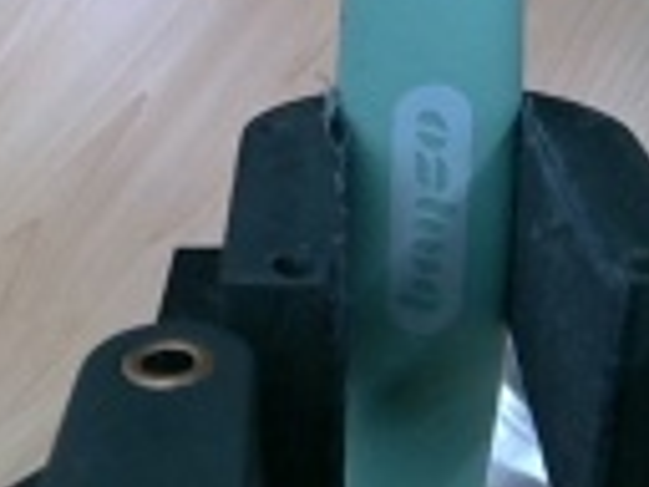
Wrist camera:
- Could you check if the spot at column 600, row 342 is closer to the camera than 7 inches? (yes/no)
- Yes.
- Depth estimate for the spot at column 469, row 393, please. A rough figure will do. Don't use digits.
- Five inches.
- depth of the spot at column 504, row 438
A rough figure will do. Don't use digits.
- Fifteen inches.
- distance camera the spot at column 205, row 403
A rough figure will do. Don't use digits.
- Three inches.
